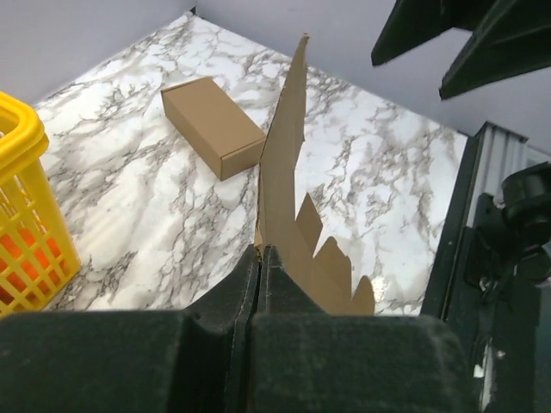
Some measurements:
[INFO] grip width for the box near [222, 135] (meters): 0.101
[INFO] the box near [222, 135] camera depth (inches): 20.6
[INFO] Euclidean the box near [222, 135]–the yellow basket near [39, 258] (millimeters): 293
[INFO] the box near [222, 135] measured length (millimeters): 190
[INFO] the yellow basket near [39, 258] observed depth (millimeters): 335
